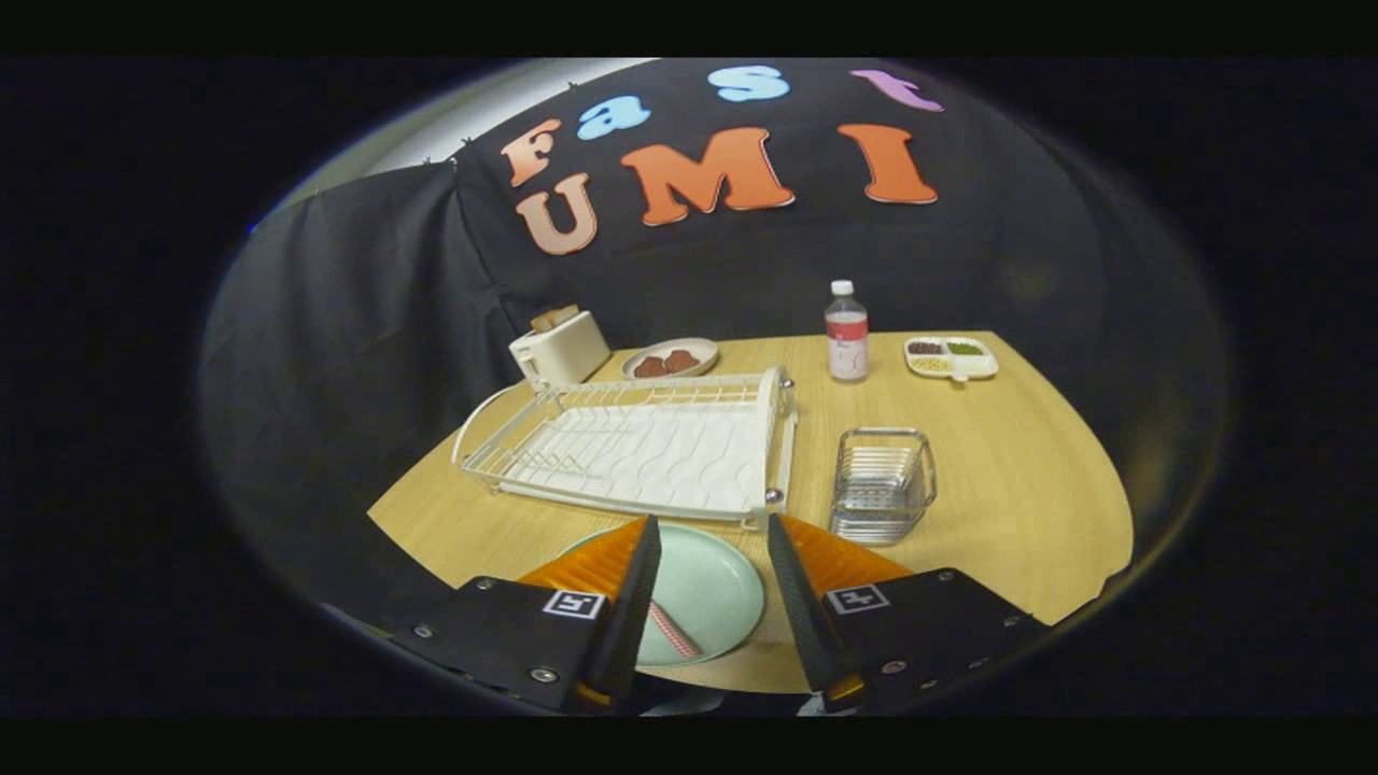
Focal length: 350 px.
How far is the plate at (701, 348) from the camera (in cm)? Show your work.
True span ≈ 19.3 cm
Edges: (624, 362), (717, 354)
Span in the image = √((717 − 624)² + (362 − 354)²) = 93 px
Distance from the camera = focal length × true span ÷ span in the image = 350 × 19.3 ÷ 93 = 72.6 cm
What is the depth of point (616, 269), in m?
0.723
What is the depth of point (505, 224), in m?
0.711
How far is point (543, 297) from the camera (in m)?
0.843
